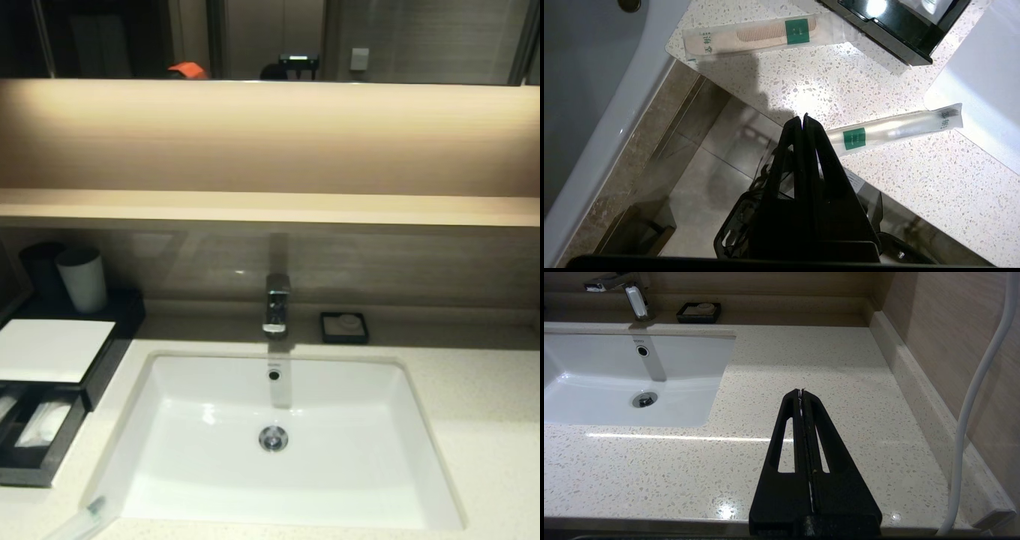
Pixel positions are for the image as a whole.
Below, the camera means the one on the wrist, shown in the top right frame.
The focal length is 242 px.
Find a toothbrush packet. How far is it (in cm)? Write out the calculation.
Location: (893, 128)
Endpoints: (893, 116), (899, 139)
Size in the image = sqrt((899 - 893)^2 + (139 - 116)^2) = 24 px
Real size ≈ 3.2 cm
Depth = focal length * real size / size in the image = 242 * 3.2 / 24 = 32.3 cm
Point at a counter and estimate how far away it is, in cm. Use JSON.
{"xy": [804, 86], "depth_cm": 31.3}
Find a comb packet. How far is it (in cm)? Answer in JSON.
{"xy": [763, 34], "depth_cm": 29.7}
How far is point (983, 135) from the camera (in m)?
0.329
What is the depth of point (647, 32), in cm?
50.3
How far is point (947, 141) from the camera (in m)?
0.329
